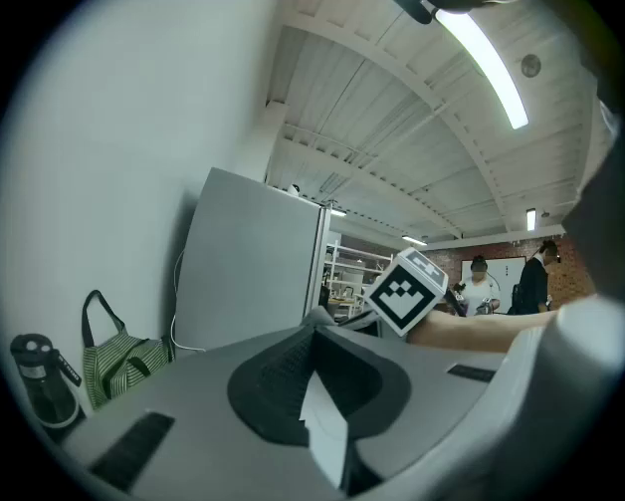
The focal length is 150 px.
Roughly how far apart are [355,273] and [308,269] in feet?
14.839

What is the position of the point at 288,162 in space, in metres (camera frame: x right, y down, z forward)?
(-0.521, -1.856, 2.901)

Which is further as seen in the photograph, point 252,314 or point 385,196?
point 385,196

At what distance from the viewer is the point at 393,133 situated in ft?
5.735

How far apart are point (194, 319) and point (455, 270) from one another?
663.5 centimetres

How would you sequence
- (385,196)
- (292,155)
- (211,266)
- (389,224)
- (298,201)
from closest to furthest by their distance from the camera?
1. (211,266)
2. (298,201)
3. (292,155)
4. (385,196)
5. (389,224)

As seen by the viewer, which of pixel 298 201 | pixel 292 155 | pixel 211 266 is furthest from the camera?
pixel 292 155

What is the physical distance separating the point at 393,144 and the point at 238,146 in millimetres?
2093

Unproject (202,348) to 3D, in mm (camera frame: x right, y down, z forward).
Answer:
(-462, 409, 485)

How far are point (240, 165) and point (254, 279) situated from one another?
4.195ft

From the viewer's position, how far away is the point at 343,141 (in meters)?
2.162

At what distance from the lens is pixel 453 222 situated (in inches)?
152.17

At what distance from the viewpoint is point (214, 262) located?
557mm

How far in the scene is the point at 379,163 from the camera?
8.172 ft

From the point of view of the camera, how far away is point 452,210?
3.261m

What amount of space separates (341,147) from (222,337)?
9.597ft

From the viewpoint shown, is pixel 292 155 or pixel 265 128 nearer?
pixel 265 128

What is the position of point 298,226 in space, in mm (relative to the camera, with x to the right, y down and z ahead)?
(-72, -119, 737)

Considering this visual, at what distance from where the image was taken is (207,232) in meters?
0.550

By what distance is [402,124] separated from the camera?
152.8 centimetres

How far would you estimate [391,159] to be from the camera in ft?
7.544

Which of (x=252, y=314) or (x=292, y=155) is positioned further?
(x=292, y=155)

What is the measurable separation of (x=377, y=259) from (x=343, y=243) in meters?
1.325
